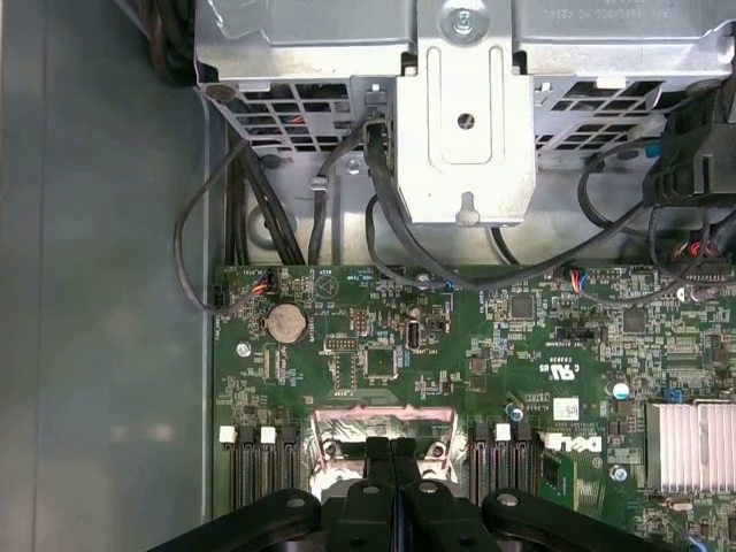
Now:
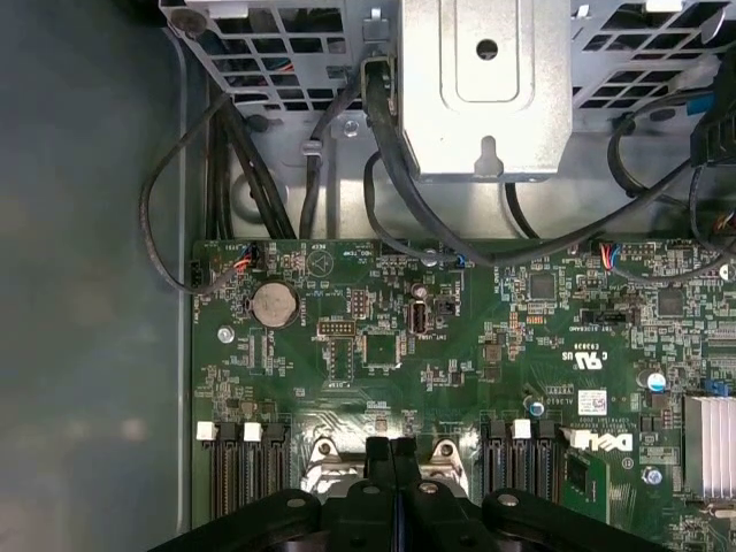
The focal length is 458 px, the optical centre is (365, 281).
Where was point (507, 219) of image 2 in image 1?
[492, 246]
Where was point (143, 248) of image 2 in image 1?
[175, 277]
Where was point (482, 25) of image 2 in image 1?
[462, 103]
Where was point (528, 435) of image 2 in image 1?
[508, 437]
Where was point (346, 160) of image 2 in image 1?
[349, 194]
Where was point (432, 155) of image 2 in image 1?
[422, 209]
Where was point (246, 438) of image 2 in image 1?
[262, 441]
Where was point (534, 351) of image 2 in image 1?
[514, 364]
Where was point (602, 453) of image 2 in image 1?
[574, 454]
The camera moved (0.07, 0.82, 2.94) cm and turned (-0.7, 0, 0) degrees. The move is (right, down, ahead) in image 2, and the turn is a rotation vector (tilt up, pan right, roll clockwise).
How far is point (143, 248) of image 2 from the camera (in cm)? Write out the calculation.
In image 1: (175, 277)
Lens distortion: small
With the camera's turn undone = (175, 277) rotated by (0.7, 0, 0) degrees = (175, 271)
Parallax in x = 175 - 143 = 32 px
Pixels from centre = 175 - 365 = -190 px
Depth = (focal length × move right - pixels from centre × move ahead) / parallax = (458 × 0.07 - (-190) × 2.94) / 32 = (32.06 - (-558.6)) / 32 = 590.66 / 32 = 18.5 cm
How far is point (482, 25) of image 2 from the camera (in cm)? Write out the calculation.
In image 1: (462, 103)
Lens distortion: small
With the camera's turn undone = (462, 103) rotated by (0.7, 0, 0) degrees = (462, 97)
Parallax in y = 97 - 25 = 72 px
Pixels from centre = 97 - 281 = -184 px
Depth = (focal length × move down - pixels from centre × move ahead) / parallax = (458 × 0.82 - (-184) × 2.94) / 72 = (375.56 - (-540.96)) / 72 = 916.52 / 72 = 12.7 cm
